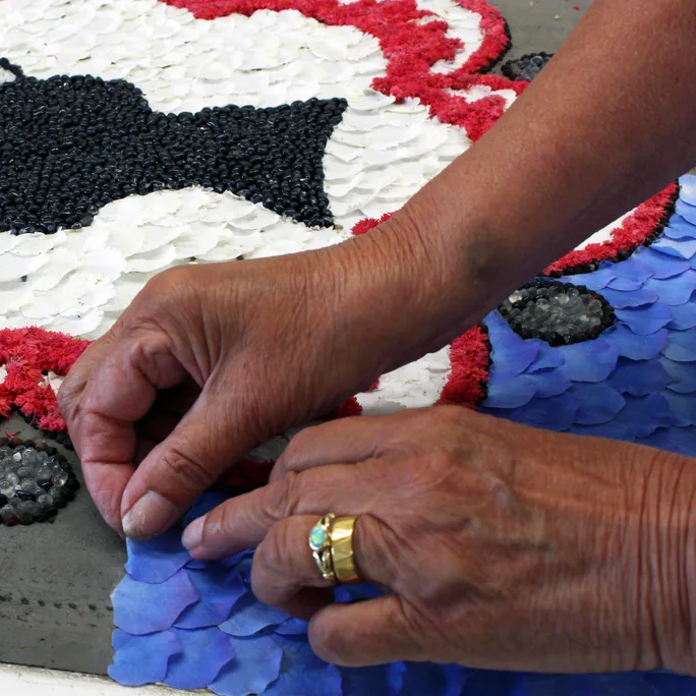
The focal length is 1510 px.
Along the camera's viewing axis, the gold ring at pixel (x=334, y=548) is 43 cm out.
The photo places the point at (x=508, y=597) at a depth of 42 cm.
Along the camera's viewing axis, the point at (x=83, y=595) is 50 cm out.
